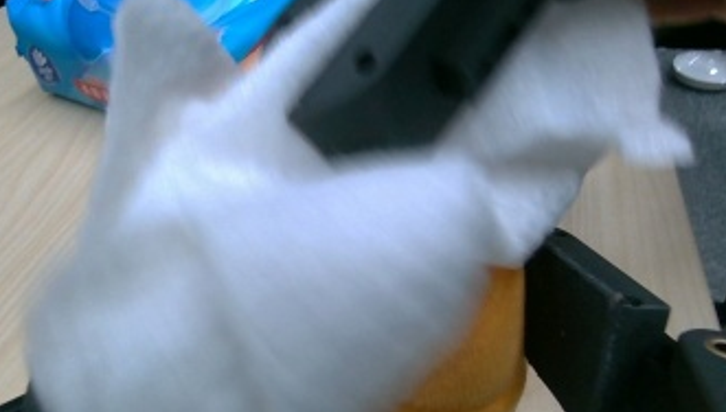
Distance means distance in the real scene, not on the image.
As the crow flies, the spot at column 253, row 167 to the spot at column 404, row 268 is 2.4 cm.
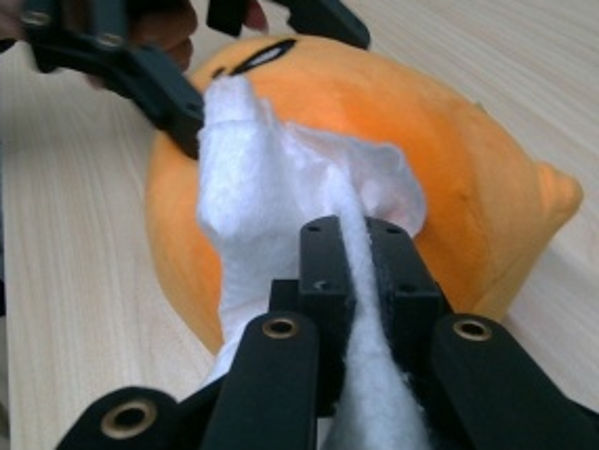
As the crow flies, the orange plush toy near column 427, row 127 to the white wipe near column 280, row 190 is 4.0 cm.
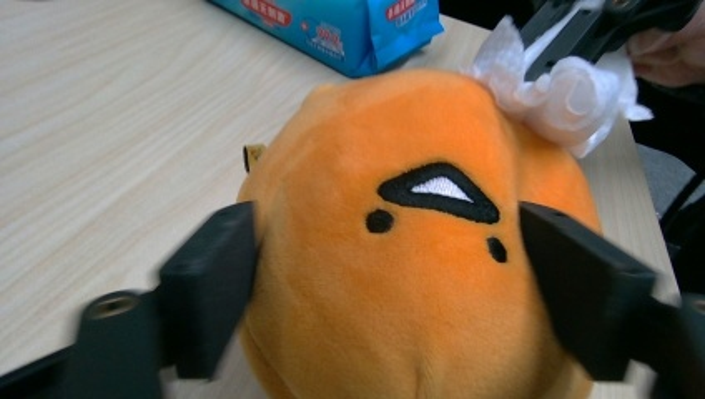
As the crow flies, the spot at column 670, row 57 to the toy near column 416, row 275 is 22.7 cm.
